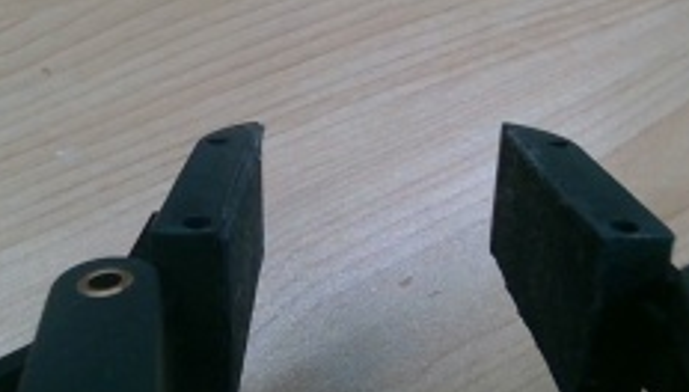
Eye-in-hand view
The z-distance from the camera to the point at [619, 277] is 3.0 inches.
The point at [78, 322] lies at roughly 2.5 inches from the camera.
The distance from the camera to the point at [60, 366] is 2.2 inches.
